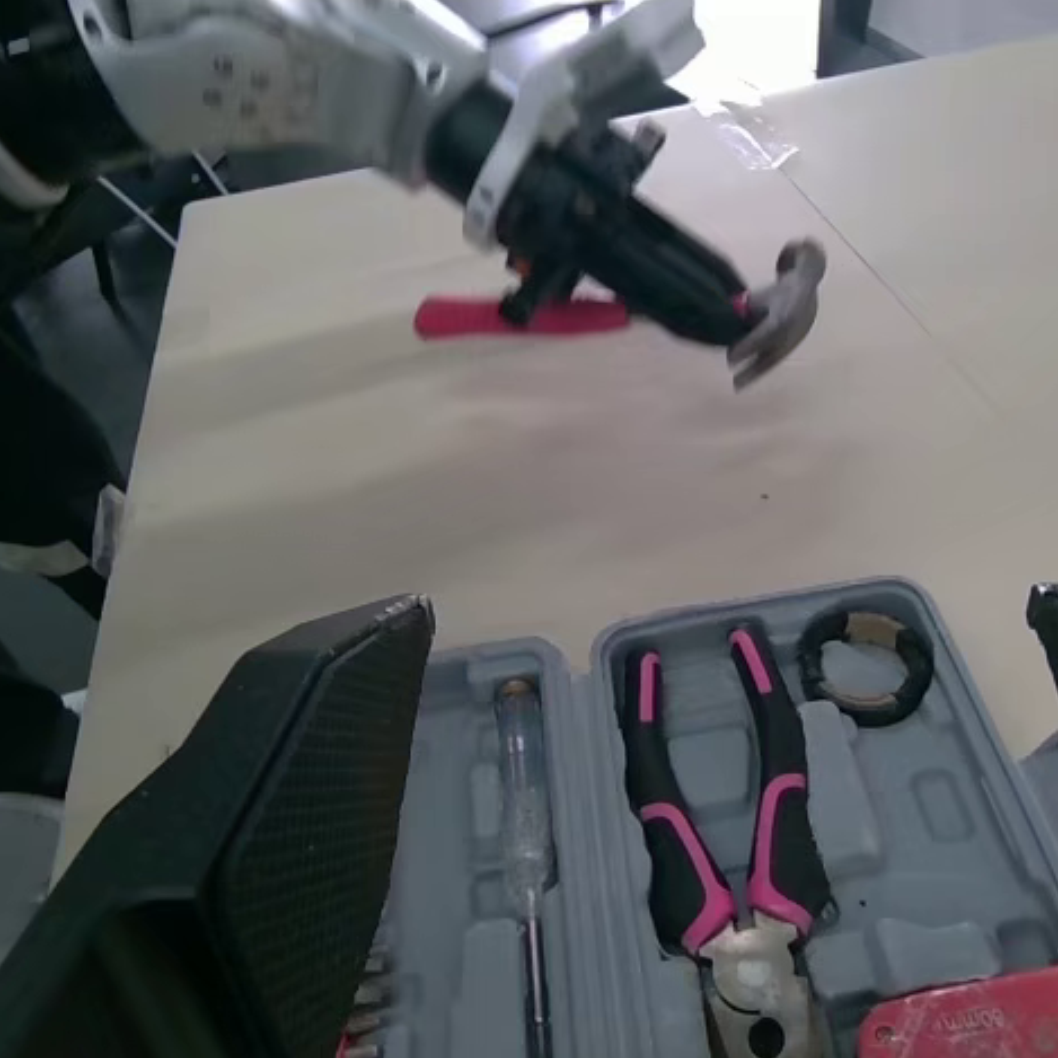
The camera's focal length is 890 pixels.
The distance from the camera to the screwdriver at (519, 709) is 29.8 cm.
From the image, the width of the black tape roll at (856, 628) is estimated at 4.4 cm.
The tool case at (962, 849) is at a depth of 25.8 cm.
